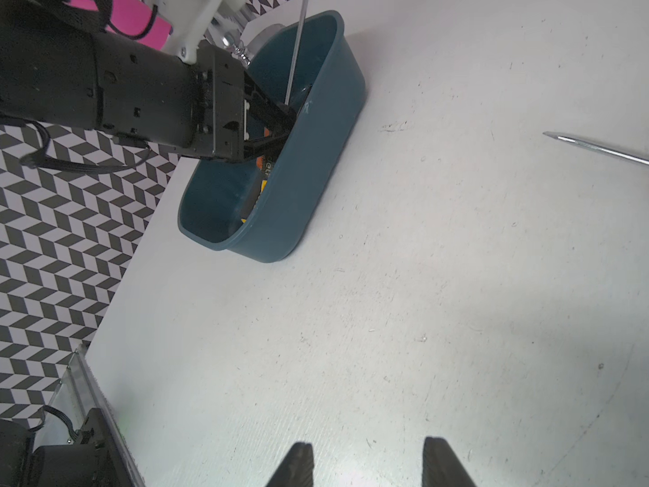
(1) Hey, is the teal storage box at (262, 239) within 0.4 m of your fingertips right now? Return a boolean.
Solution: true
